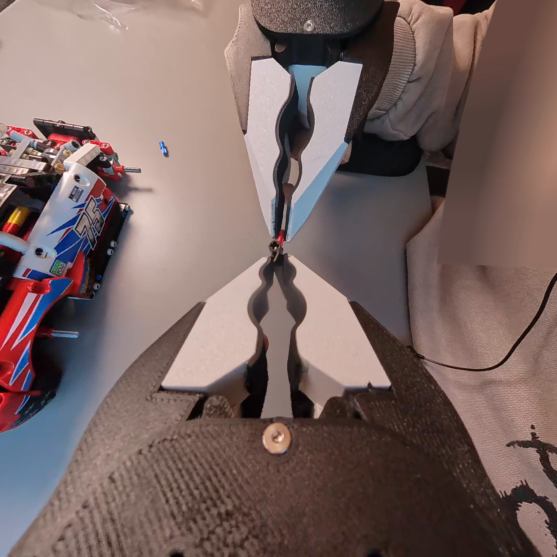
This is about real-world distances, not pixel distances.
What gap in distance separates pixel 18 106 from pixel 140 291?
26.0 cm

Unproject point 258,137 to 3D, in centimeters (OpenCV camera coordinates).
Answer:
(-1.2, -8.3, 13.8)

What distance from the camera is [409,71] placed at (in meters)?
0.20

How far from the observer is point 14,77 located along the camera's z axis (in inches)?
10.43

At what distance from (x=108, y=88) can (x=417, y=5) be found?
0.33 meters

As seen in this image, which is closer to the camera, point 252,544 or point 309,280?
point 252,544

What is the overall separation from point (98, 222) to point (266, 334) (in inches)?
6.75

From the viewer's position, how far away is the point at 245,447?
4.9cm

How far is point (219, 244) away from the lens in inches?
8.95

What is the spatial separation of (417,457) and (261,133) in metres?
0.16

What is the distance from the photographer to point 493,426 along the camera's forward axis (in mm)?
154

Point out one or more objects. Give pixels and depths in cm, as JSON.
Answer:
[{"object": "loose blue pin", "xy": [163, 148], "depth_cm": 25.4}, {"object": "small black connector", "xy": [274, 244], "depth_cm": 14.9}]

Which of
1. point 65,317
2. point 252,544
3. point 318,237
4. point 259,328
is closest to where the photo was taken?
point 252,544

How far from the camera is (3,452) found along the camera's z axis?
0.490 ft

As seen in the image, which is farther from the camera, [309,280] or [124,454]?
[309,280]

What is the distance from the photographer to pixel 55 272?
16.2 cm

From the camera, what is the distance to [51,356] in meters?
0.17

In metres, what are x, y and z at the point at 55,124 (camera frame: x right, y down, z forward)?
(-0.198, -0.137, 0.208)
